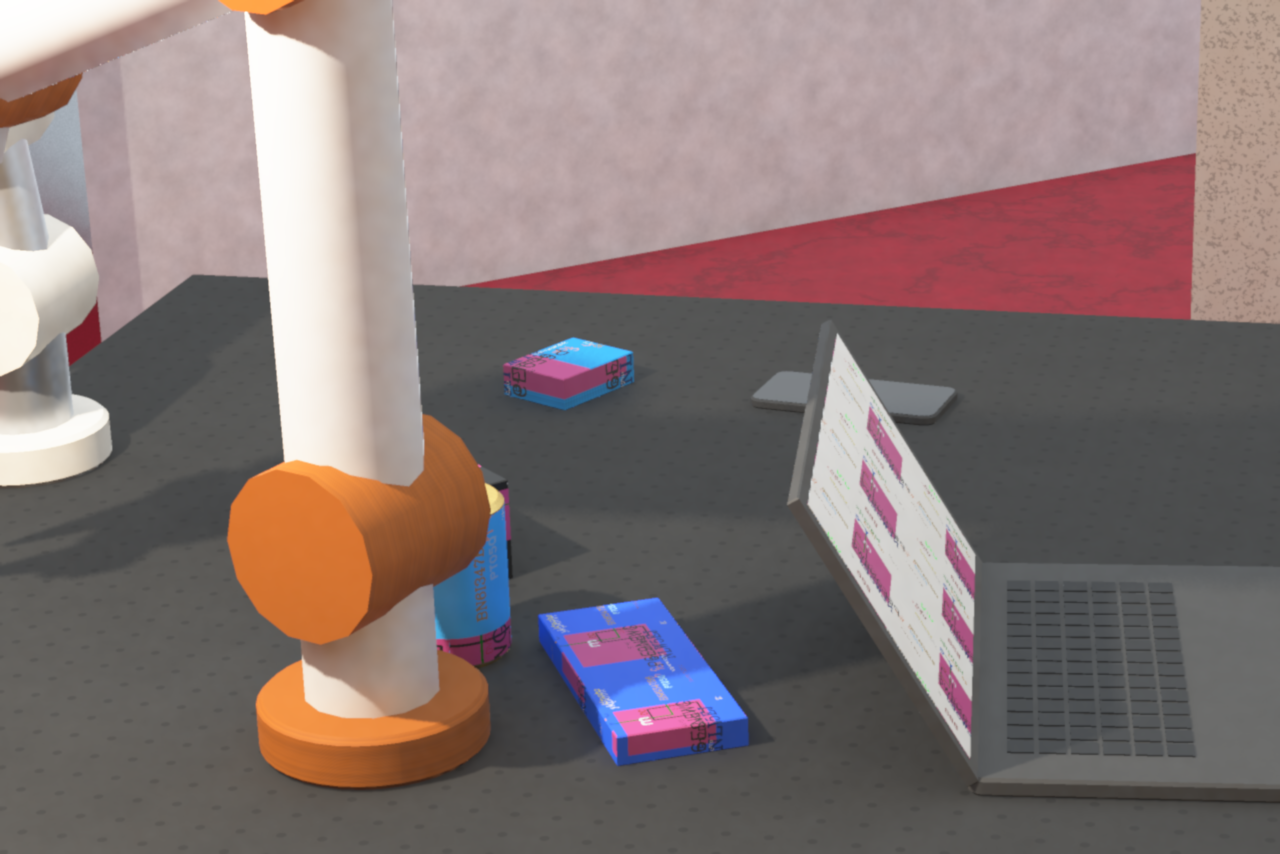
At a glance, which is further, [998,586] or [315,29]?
[998,586]

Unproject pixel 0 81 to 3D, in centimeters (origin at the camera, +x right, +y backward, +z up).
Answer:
(-38.7, -177.4, 20.9)

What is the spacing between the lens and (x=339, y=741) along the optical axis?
1.75 meters

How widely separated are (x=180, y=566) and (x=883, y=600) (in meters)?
0.60

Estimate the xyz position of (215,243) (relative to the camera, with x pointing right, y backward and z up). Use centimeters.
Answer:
(-68.5, -473.1, 29.6)

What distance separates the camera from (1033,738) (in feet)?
5.81

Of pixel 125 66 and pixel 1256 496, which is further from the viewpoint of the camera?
pixel 125 66

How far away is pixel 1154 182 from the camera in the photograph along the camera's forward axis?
213.94 inches

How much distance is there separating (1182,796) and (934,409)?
2.219ft

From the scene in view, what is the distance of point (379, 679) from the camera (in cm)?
176.9

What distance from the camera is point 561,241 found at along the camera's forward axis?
16.498ft

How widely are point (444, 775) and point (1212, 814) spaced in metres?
0.46

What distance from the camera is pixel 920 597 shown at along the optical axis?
1.82 m

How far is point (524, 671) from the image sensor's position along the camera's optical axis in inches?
75.45

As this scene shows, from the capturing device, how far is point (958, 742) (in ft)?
5.66

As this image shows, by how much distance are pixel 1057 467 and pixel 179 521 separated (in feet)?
2.18

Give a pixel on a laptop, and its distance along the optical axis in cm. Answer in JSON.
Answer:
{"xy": [1038, 633], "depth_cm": 191.5}

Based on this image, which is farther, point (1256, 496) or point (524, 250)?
point (524, 250)
